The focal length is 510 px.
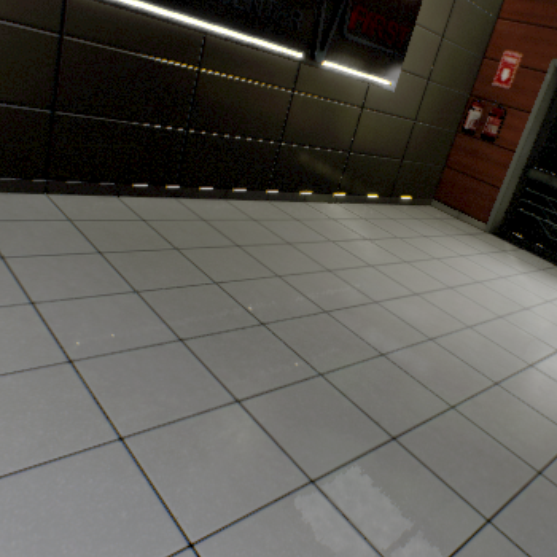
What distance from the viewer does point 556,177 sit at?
19.0ft

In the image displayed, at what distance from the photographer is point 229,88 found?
172 inches

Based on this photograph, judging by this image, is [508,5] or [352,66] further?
[508,5]

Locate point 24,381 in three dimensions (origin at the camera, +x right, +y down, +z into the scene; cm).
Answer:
(-94, 38, 215)

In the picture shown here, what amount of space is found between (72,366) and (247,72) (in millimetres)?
3060

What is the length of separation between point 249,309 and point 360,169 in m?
3.34

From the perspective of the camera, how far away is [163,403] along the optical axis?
86.0 inches

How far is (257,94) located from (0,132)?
1993 millimetres

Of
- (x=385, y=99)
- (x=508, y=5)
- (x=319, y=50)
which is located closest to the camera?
(x=319, y=50)

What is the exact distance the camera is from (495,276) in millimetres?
4804

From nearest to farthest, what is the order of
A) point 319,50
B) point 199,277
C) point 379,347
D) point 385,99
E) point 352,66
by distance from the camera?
point 379,347, point 199,277, point 319,50, point 352,66, point 385,99

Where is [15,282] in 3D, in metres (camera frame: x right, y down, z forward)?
(-1.28, 0.01, 2.77)

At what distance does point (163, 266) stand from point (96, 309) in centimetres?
67

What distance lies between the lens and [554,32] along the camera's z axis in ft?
18.1

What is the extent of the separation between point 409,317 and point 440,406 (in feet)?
3.21

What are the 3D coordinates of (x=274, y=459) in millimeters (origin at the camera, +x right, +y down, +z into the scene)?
(2, 686, 2022)

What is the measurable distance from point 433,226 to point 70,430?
195 inches

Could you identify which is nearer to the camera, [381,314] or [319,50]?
[381,314]

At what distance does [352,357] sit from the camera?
282cm

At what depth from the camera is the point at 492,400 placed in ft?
8.95

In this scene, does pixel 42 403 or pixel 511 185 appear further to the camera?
pixel 511 185

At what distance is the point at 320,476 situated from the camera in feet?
6.51

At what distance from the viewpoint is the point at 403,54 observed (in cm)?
529
